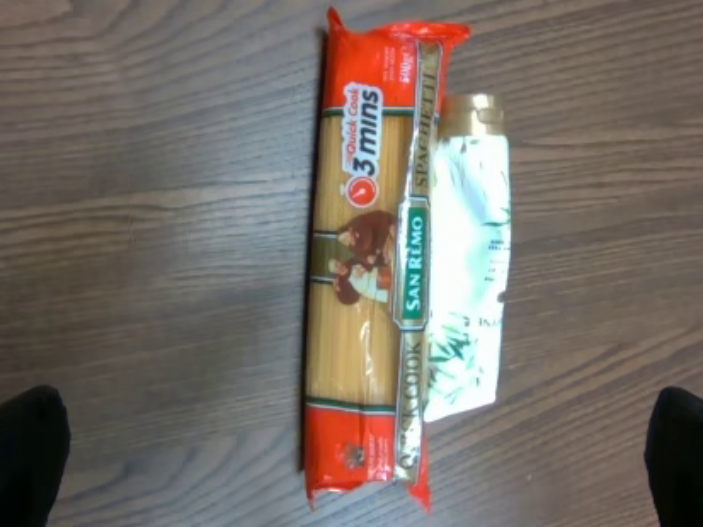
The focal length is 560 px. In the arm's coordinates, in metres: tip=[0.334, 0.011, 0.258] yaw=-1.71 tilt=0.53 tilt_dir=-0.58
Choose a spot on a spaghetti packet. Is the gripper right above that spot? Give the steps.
Spaghetti packet: pixel (370, 272)
Where the gripper would land: (243, 283)
Gap right in the picture ≈ 0.072 m
Gap up in the picture ≈ 0.009 m
Picture right, in the arm's axes = (cos(yaw), sin(yaw)) = (cos(-1.71), sin(-1.71)) = (-0.139, -0.990)
Picture up, in the arm's axes = (-sin(yaw), cos(yaw)) = (0.990, -0.139)
Move = gap right × picture right + gap up × picture up = 0.072 × (-0.139, -0.990) + 0.009 × (0.990, -0.139) = (-0.001, -0.073) m
New position = tip + move = (0.334, 0.011) + (-0.001, -0.073) = (0.333, -0.062) m
Length of the move = √((-0.001)² + (-0.073)²) = 0.073 m
Lined up (within 0.02 m)? 0.073 ≥ 0.02, so no
